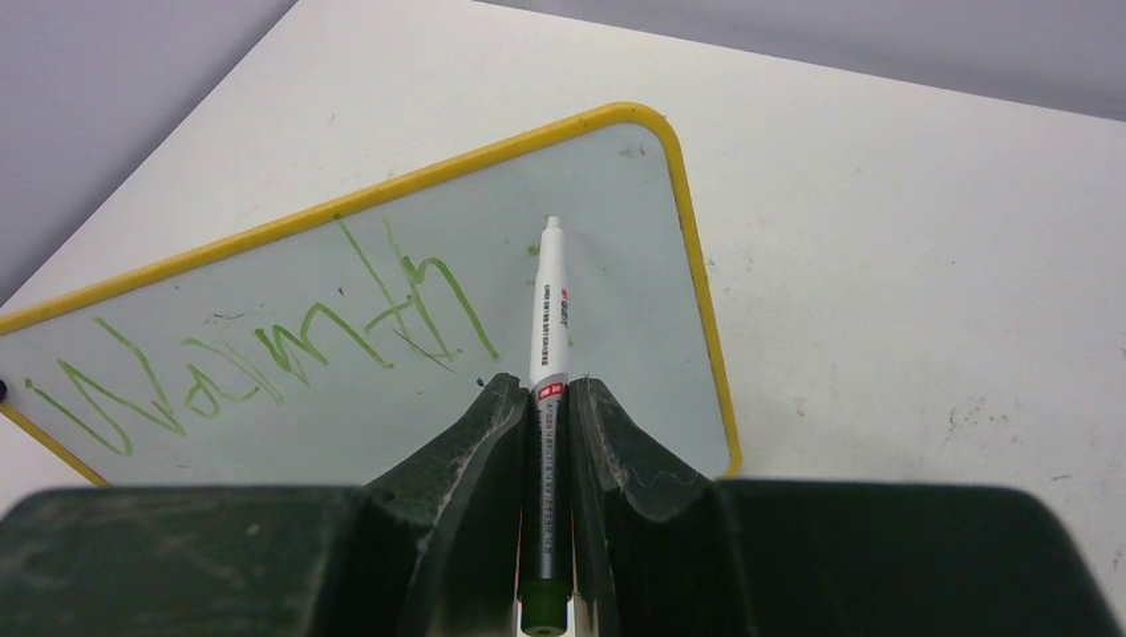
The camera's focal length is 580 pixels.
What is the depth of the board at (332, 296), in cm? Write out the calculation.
Actual size ≈ 25.8 cm
Endpoints: (44, 303), (707, 288)
Size in the image = √((707 − 44)² + (303 − 288)²) = 663 px
Distance = focal length × actual size ÷ size in the image = 580 × 25.8 ÷ 663 = 22.6 cm
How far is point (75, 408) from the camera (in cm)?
24.4
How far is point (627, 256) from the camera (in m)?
0.226
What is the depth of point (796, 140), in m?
0.432
